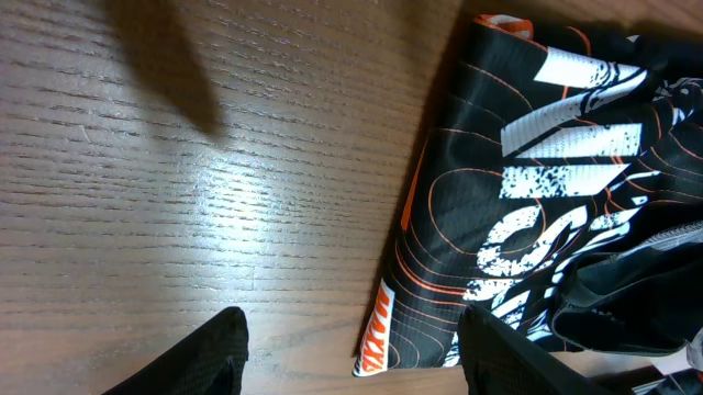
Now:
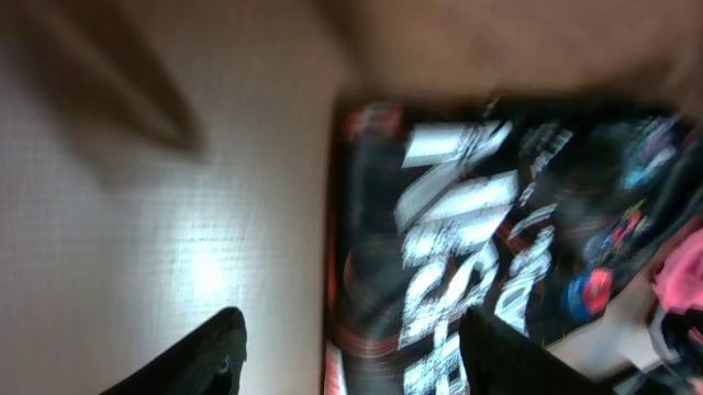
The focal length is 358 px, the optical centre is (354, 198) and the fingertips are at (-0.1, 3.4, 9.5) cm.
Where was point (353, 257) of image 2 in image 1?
[438, 181]
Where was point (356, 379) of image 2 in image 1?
[406, 321]
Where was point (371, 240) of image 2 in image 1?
[465, 165]
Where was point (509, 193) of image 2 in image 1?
[630, 147]
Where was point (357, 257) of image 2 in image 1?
[444, 182]
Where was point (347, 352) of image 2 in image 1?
[403, 291]
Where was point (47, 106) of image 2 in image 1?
out of view
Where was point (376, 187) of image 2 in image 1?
[487, 104]
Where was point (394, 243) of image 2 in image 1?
[491, 174]
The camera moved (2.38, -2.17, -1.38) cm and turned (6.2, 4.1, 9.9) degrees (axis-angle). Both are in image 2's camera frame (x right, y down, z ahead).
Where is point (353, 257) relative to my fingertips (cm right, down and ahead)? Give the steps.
Same point in image 1: (438, 181)
Lens distortion: small
Corrected for the turn = (438, 181) rotated by (-6.2, -4.1, -9.9) degrees = (411, 208)
Parallax in x = 411 - 353 = 58 px
Pixels from centre = 411 - 354 = 57 px
Depth = (focal length * move right - pixels from centre * move ahead) / parallax = (358 * 2.38 - 57 * (-1.38)) / 58 = (852.04 - (-78.66)) / 58 = 930.7 / 58 = 16.0 cm
Right of the camera = (x - centre x) * depth / focal length = (353 - 354) * 16.0 / 358 = 0.0 cm
Down from the camera = (y - centre y) * depth / focal length = (257 - 198) * 16.0 / 358 = 2.6 cm
From the fingertips = (right, down, depth) - fingertips = (0.0, 2.6, 16.0) - (-0.1, 3.4, 9.5) = (0.1, -0.8, 6.5) cm
Is that point where the fingertips would close? no
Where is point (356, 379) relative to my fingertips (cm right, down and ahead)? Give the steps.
Same point in image 1: (406, 321)
Lens distortion: small
Corrected for the turn = (406, 321) rotated by (-6.2, -4.1, -9.9) degrees = (406, 355)
Parallax in x = 406 - 356 = 50 px
Pixels from centre = 406 - 354 = 52 px
Depth = (focal length * move right - pixels from centre * move ahead) / parallax = (358 * 2.38 - 52 * (-1.38)) / 50 = (852.04 - (-71.76)) / 50 = 923.8 / 50 = 18.5 cm
Right of the camera = (x - centre x) * depth / focal length = (356 - 354) * 18.5 / 358 = 0.1 cm
Down from the camera = (y - centre y) * depth / focal length = (379 - 198) * 18.5 / 358 = 9.4 cm
From the fingertips = (right, down, depth) - fingertips = (0.1, 9.4, 18.5) - (-0.1, 3.4, 9.5) = (0.2, 6.0, 9.0) cm
Is that point where the fingertips would close? no
